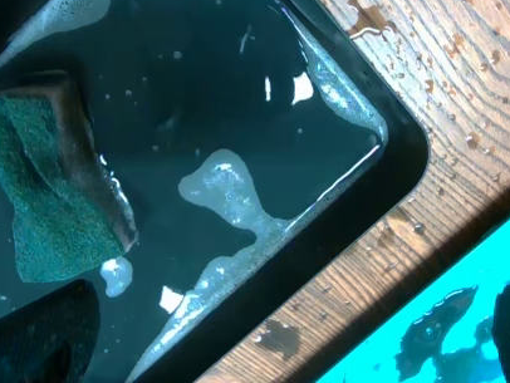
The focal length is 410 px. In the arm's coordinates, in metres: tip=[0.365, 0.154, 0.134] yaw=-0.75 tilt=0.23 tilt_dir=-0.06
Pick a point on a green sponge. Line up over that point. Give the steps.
Green sponge: at (20, 129)
Spot straight below the gripper: (250, 145)
Error right in the picture ≈ -0.100 m
Error up in the picture ≈ 0.019 m
Picture right, in the arm's axes = (cos(yaw), sin(yaw)) = (cos(-0.75), sin(-0.75)) = (0.732, -0.682)
Picture up, in the arm's axes = (-sin(yaw), cos(yaw)) = (0.682, 0.732)
Move = error right × picture right + error up × picture up = -0.100 × (0.732, -0.682) + 0.019 × (0.682, 0.732) = (-0.060, 0.082) m
Goal = tip + move = (0.365, 0.154) + (-0.060, 0.082) = (0.305, 0.236) m
Length of the move = √((-0.060)² + 0.082²) = 0.102 m
Lined up to begin with (within 0.02 m)? 0.102 ≥ 0.02, so no
